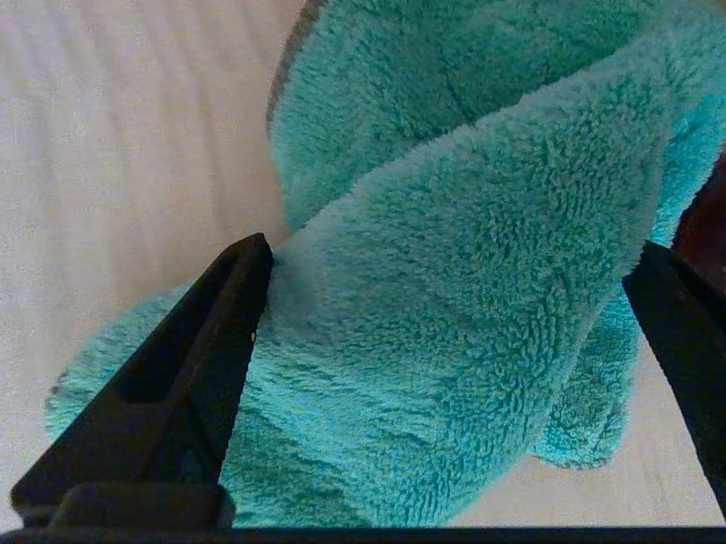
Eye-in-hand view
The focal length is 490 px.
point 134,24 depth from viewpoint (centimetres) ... 15.1
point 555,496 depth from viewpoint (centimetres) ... 16.9
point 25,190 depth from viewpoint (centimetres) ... 15.0
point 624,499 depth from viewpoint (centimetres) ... 17.3
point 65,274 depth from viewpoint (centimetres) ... 15.2
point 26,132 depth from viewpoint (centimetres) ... 14.9
